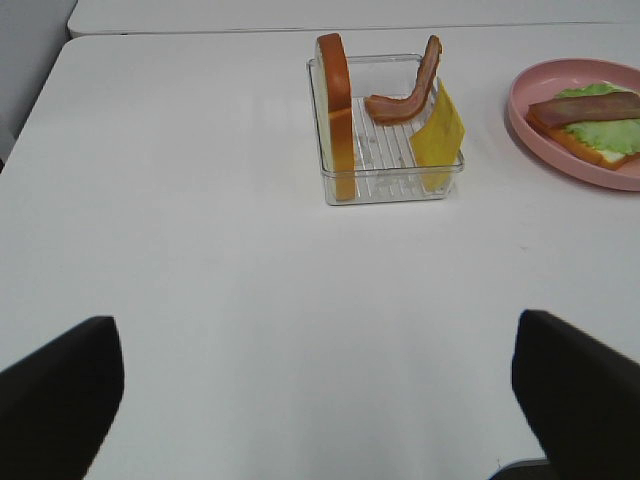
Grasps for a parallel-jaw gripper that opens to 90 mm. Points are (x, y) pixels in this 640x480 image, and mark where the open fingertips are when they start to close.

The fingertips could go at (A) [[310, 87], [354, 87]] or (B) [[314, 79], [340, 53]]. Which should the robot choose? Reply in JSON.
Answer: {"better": "A", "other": "slips"}

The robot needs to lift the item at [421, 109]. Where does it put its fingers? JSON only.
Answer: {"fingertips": [[307, 70], [351, 69]]}

